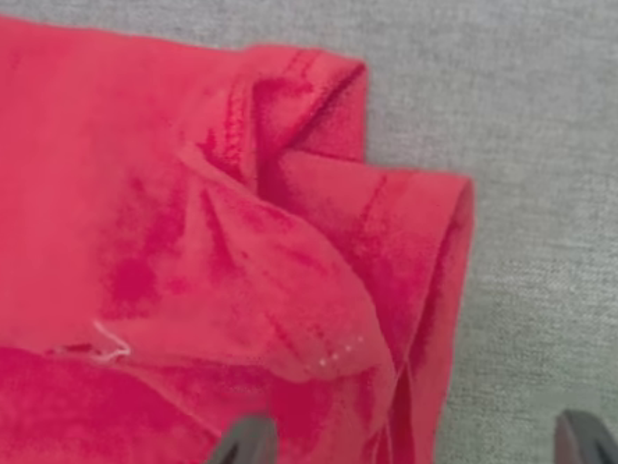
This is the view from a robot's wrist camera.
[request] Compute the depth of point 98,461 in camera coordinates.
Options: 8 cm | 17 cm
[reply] 17 cm
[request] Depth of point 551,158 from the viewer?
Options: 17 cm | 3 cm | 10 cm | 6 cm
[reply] 17 cm
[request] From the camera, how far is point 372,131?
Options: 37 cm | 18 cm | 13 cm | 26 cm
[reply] 18 cm
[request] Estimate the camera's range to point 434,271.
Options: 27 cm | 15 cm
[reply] 15 cm
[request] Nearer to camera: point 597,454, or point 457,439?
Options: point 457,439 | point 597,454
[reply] point 597,454
